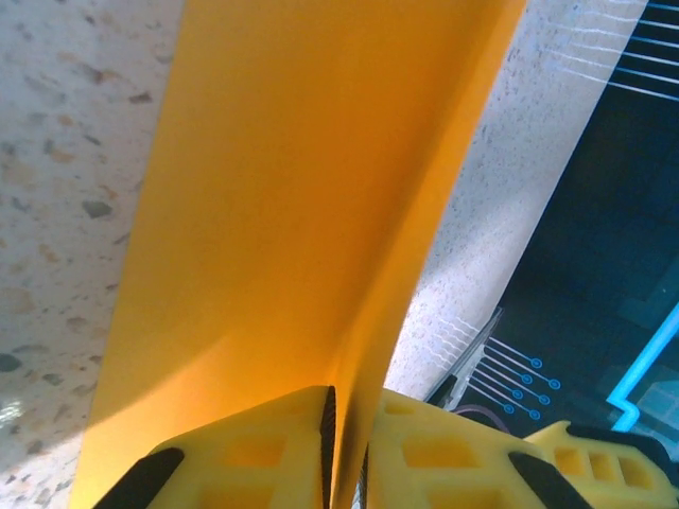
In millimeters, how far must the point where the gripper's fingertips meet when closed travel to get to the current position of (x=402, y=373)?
210

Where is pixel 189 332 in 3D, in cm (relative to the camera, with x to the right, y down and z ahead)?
(-3.3, 1.7, 9.1)

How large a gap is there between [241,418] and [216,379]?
37 millimetres

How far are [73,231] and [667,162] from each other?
65.5cm

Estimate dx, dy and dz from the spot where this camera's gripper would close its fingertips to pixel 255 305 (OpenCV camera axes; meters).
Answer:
(-0.023, -0.021, 0.013)

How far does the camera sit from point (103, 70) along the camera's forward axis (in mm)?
54

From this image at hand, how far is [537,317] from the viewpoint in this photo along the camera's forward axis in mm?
658

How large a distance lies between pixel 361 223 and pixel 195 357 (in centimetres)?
6.3

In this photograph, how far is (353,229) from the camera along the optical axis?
129mm

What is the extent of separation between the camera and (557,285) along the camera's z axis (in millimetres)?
628

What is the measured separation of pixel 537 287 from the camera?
2.111 feet

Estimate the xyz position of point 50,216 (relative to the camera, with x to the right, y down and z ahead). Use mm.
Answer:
(-40, -5, 57)

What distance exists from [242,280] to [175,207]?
0.094 feet

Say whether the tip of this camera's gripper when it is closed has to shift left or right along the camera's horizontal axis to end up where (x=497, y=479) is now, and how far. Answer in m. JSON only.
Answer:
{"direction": "right", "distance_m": 0.020}

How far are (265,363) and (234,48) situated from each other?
3.40 inches

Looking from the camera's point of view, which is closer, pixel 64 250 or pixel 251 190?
pixel 64 250

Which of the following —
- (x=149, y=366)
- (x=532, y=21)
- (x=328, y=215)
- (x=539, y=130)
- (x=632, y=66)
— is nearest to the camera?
(x=149, y=366)

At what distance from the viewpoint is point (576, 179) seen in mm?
571

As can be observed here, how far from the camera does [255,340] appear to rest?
11.3cm

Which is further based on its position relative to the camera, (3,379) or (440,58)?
(440,58)

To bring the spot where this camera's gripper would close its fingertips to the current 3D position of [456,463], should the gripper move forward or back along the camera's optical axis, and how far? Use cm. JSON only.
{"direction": "back", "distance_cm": 2.7}

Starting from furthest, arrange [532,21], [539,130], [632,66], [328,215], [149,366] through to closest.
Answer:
1. [632,66]
2. [539,130]
3. [532,21]
4. [328,215]
5. [149,366]

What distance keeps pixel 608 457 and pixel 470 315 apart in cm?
28.1

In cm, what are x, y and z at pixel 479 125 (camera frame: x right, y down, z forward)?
(6.2, -5.7, 18.2)

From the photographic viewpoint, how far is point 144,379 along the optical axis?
0.086 metres

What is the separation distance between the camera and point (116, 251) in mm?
67

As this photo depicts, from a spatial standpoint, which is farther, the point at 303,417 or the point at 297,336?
the point at 297,336
